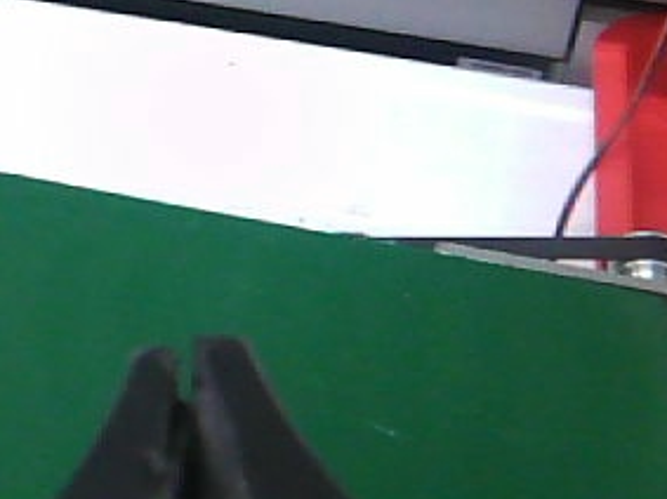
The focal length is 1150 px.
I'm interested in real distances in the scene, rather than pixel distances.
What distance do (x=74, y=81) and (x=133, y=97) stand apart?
0.030m

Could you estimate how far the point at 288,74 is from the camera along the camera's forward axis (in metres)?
0.540

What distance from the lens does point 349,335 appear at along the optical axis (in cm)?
35.4

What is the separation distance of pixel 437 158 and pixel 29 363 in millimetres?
230

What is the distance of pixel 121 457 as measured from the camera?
90mm

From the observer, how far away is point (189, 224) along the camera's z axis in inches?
14.86

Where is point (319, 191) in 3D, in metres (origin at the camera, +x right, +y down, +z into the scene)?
(-0.006, -0.024, 0.490)

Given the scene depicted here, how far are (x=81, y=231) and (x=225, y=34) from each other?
21.2 centimetres

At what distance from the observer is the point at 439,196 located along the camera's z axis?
49.4 centimetres

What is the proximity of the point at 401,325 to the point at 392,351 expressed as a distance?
0.010 metres

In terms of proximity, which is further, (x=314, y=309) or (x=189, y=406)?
(x=314, y=309)

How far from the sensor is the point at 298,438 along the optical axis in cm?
9.5

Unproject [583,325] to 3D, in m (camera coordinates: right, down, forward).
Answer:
(0.074, 0.022, 0.364)

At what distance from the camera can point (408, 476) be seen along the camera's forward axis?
326 millimetres

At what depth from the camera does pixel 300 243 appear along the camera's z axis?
376mm

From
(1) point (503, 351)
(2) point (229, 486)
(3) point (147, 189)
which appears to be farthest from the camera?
(3) point (147, 189)

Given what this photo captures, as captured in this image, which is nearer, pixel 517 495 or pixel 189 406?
pixel 189 406

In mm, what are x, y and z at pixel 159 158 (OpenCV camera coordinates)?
(-75, -39, 496)

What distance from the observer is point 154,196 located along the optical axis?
0.480m

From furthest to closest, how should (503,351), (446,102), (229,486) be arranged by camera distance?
1. (446,102)
2. (503,351)
3. (229,486)

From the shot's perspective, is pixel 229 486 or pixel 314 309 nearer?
pixel 229 486

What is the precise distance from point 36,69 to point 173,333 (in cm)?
22.9
